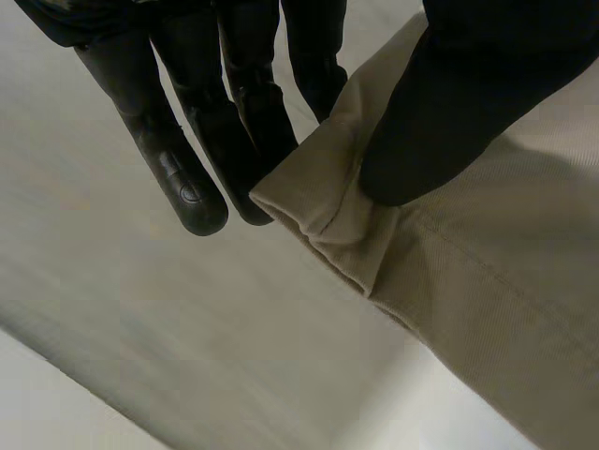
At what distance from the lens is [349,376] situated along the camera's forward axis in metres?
0.609

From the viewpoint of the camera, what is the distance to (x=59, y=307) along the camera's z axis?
1.872 feet

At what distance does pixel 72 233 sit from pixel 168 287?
17.1 cm

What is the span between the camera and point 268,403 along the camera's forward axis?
0.597m

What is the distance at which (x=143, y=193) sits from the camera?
1.907 feet

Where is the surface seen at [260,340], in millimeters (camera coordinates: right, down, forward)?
(-65, 183, 596)

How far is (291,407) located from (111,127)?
0.540 metres

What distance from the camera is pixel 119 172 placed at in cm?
58.8

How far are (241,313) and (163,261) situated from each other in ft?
0.490

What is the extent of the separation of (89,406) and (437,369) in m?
0.523

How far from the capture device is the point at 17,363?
0.551m

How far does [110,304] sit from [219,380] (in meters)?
0.210

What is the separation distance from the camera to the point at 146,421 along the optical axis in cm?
58.1

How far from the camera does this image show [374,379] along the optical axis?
612 mm

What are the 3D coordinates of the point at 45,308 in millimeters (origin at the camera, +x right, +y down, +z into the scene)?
(-399, 126, 570)

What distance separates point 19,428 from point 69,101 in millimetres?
498

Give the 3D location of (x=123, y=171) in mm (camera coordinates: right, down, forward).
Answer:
(-285, -92, 588)

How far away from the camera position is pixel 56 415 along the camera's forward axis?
54.4cm
